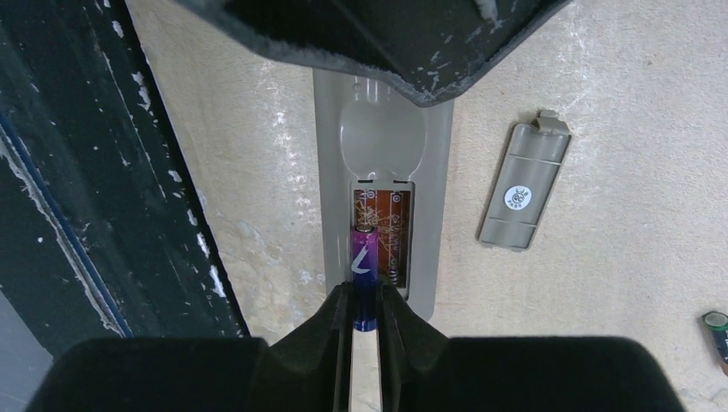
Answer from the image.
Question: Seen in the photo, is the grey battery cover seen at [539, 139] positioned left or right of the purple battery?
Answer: right

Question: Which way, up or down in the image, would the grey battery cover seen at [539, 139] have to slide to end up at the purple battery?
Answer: down

